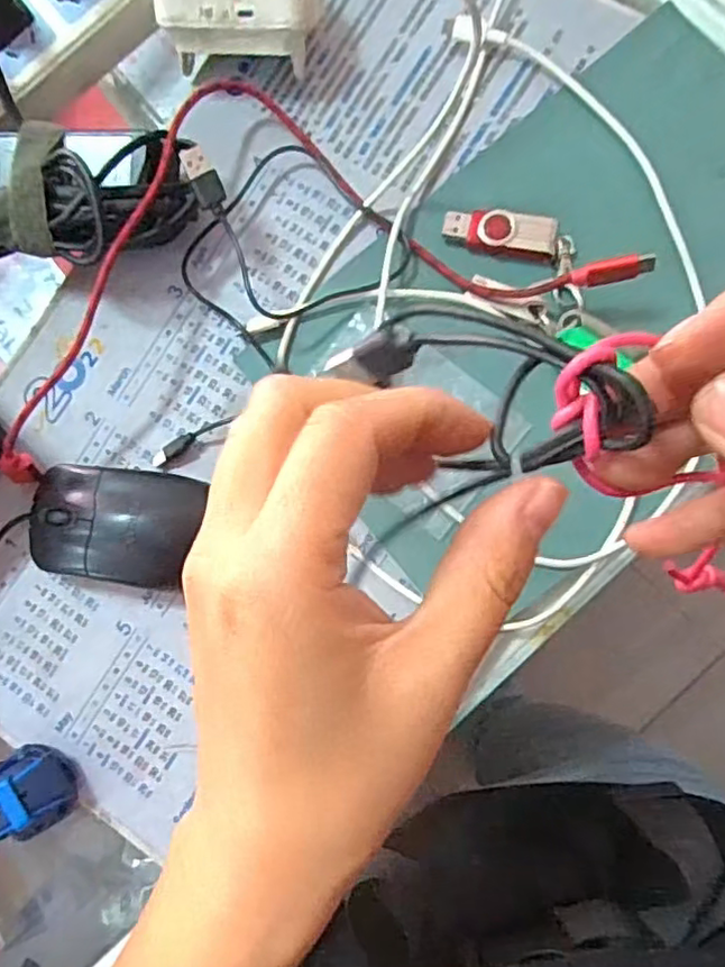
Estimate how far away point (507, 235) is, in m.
0.33
